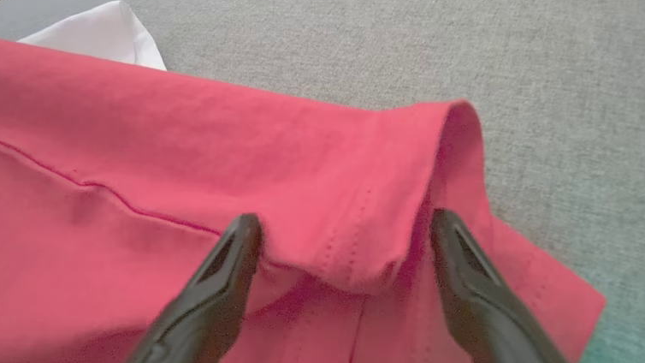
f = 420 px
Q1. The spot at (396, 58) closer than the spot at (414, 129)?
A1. no

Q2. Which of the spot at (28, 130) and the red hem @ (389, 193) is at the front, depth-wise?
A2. the red hem @ (389, 193)

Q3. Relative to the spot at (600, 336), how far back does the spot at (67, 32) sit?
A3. 127 millimetres

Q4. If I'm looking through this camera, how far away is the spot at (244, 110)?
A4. 137 millimetres

